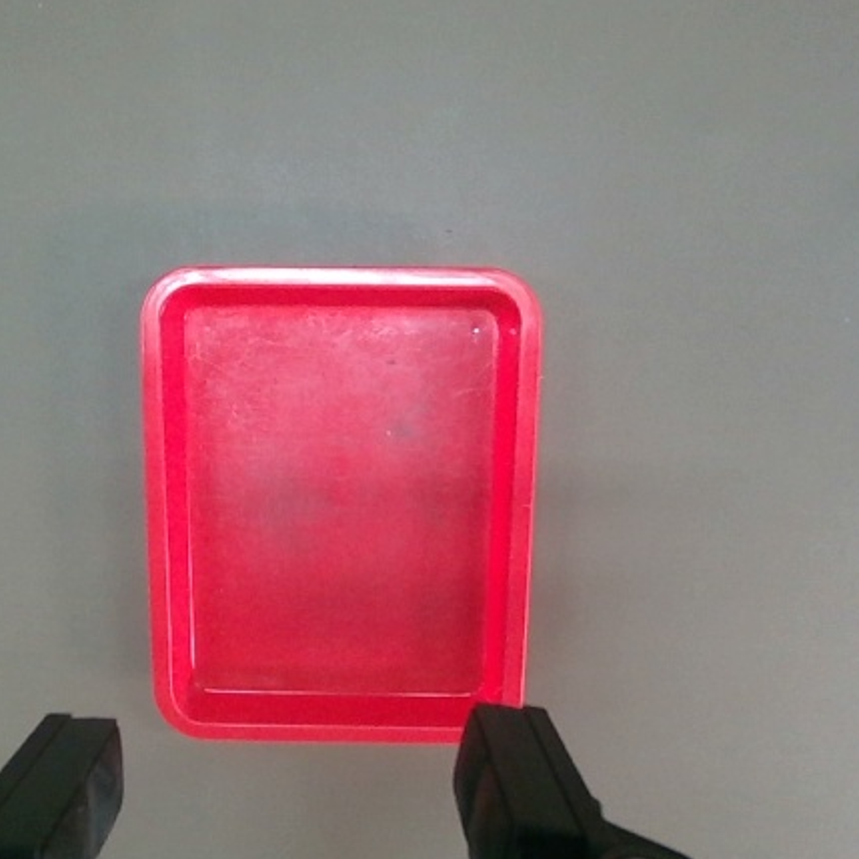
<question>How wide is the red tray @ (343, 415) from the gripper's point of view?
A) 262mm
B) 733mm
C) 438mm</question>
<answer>A</answer>
